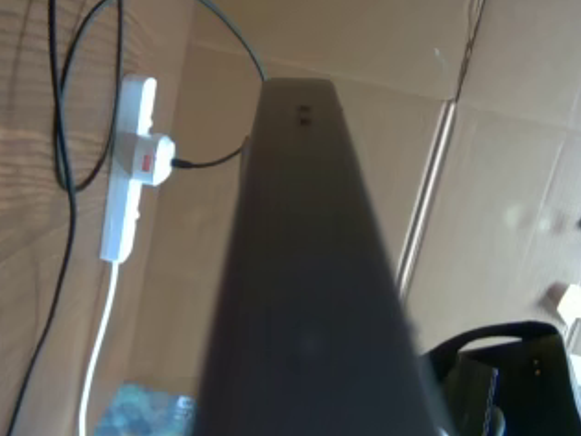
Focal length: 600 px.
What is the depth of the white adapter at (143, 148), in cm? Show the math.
Physical size ≈ 20.2 cm
Edge pixels: (127, 256), (154, 78)
Apparent size = √((154 − 127)² + (256 − 78)²) = 180 px
Distance from the camera = focal length × physical size / apparent size = 600 × 20.2 / 180 = 67.3 cm
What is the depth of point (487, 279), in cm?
102.9
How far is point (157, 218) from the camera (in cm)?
103.0
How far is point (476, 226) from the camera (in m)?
1.010
